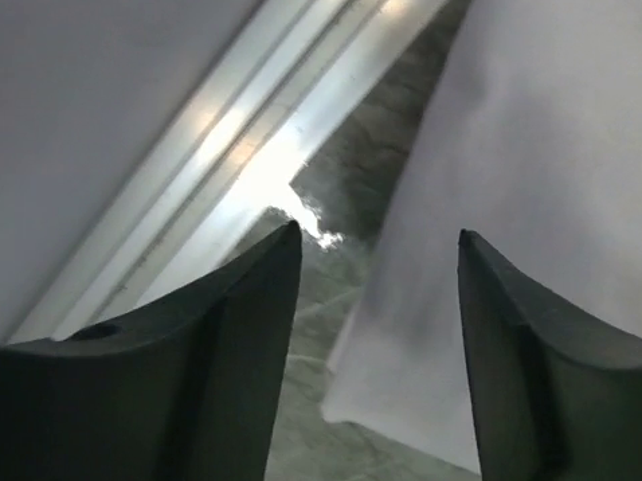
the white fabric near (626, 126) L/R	right
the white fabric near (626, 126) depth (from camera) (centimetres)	17.4
